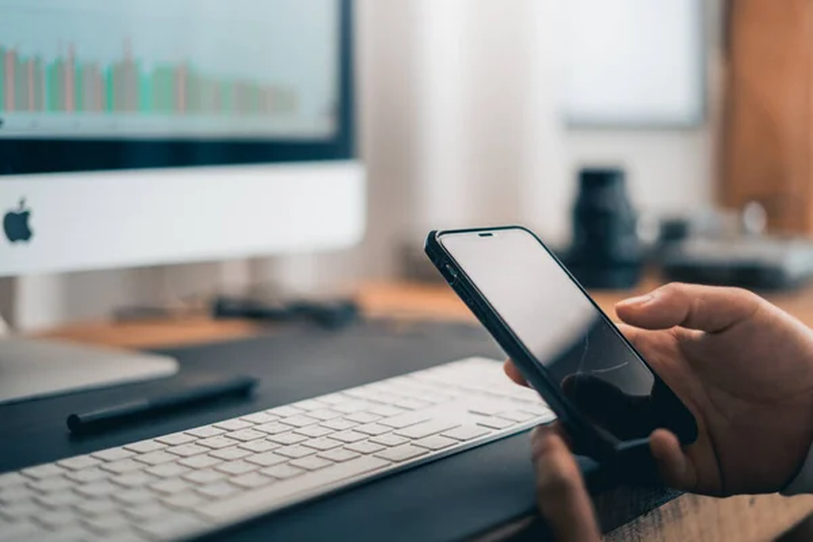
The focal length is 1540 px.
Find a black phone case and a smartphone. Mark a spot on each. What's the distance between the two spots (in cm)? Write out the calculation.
Black phone case: at (539, 378), depth ≈ 69.6 cm
Smartphone: at (561, 340), depth ≈ 72.9 cm
Offset in the image plane ≈ 2.0 cm
Depth offset = 72.9 − 69.6 = 3.3 cm
Straight-line distance = √(offset in the image plane² + depth offset²) = √(2.0² + 3.3²) = 3.9 cm
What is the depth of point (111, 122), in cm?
94.2
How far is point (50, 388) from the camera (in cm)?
86.4
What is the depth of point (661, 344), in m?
0.83
